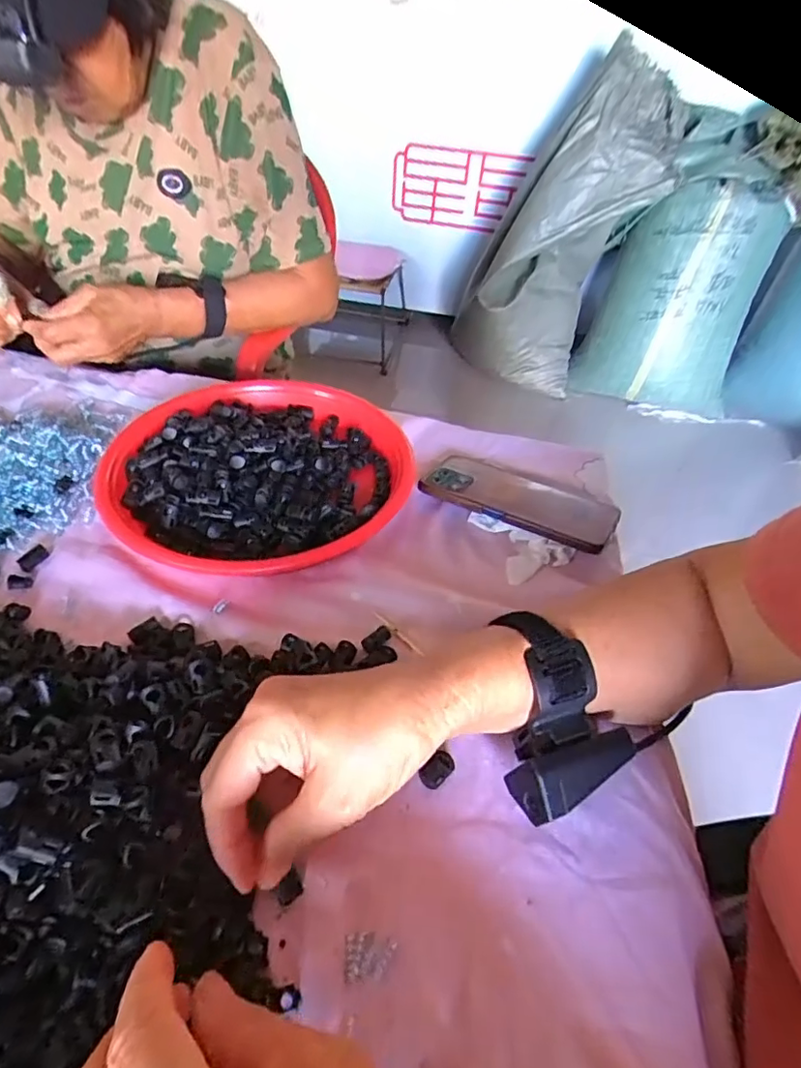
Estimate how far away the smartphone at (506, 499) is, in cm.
47.9
